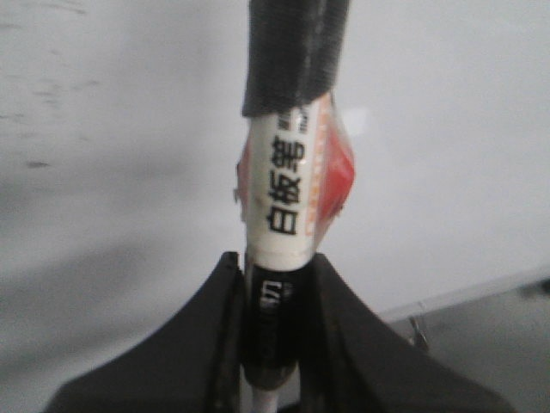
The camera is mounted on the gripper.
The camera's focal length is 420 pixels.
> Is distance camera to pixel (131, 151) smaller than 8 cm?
No
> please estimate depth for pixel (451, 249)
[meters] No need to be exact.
Around 0.32 m
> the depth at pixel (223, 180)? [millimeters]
Around 200 mm
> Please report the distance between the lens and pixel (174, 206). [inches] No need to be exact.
Around 8 in
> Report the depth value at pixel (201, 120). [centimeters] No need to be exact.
Around 17 cm
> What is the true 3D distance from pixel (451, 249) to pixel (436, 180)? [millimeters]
Around 91 mm
